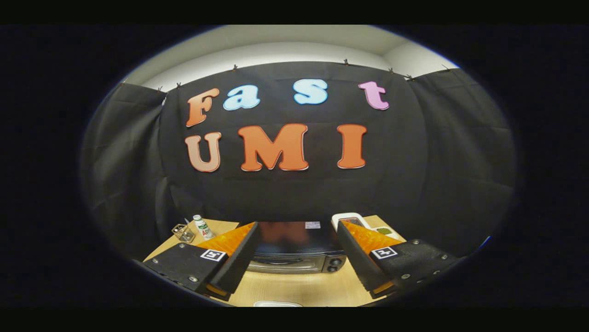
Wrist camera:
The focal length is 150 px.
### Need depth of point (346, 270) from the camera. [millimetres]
408 millimetres

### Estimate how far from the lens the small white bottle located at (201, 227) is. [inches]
22.5 inches

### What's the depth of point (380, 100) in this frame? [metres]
0.745 metres

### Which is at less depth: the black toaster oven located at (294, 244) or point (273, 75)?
The black toaster oven located at (294, 244)

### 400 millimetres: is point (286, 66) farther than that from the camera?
Yes

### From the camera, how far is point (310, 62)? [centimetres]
70.5 centimetres

